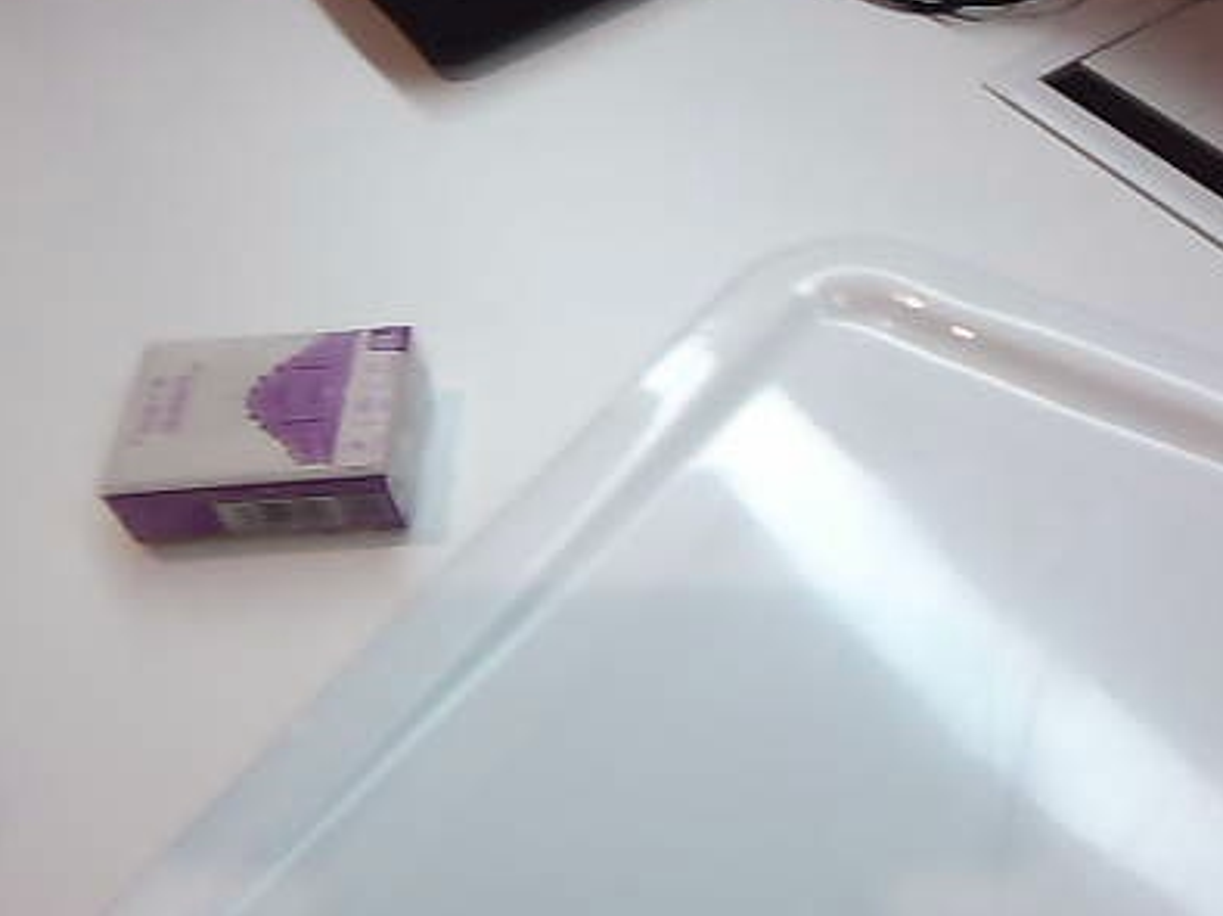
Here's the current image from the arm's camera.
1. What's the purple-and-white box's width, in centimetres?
5.3 centimetres
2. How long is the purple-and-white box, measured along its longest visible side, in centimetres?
7.8 centimetres
